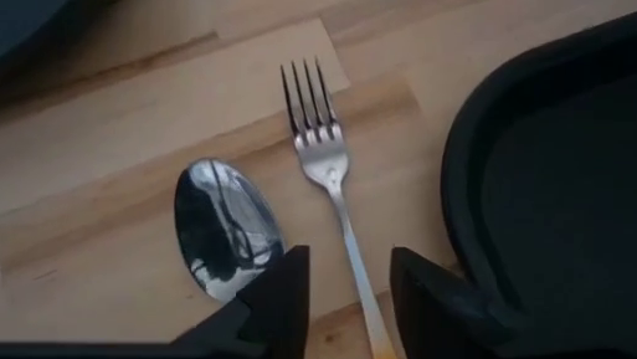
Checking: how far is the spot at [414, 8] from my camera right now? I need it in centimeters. Roughly 20.5 centimeters from the viewpoint.
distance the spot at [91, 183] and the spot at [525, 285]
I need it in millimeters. ~196 millimeters
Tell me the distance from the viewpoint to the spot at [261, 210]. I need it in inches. The depth is 6.4 inches.
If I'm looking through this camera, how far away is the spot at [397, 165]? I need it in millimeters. Around 183 millimeters.
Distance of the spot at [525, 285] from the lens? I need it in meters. 0.165 meters or so.
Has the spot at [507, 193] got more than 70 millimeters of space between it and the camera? yes
